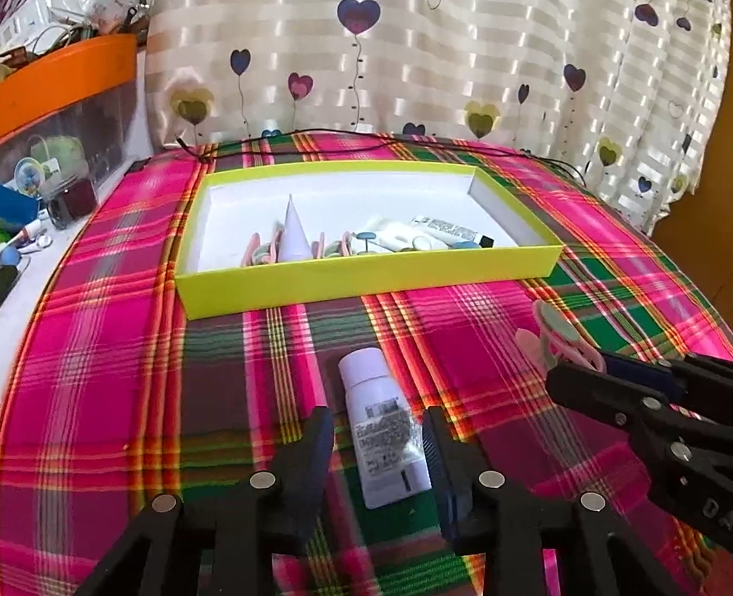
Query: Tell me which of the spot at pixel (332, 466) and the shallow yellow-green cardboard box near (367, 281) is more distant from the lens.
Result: The shallow yellow-green cardboard box near (367, 281).
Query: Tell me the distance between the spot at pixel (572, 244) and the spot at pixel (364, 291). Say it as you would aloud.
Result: Ten inches.
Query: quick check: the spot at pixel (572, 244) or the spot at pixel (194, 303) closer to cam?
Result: The spot at pixel (194, 303).
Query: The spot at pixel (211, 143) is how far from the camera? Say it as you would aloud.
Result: Eighteen inches.
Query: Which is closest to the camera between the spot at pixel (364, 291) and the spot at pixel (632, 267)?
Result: The spot at pixel (364, 291).
